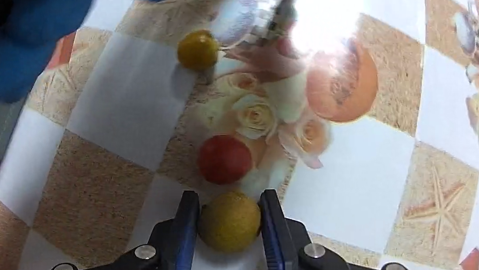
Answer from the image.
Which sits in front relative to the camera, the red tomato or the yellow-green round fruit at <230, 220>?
The yellow-green round fruit
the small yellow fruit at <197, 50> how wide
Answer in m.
0.022 meters
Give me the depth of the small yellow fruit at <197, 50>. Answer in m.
0.138 meters
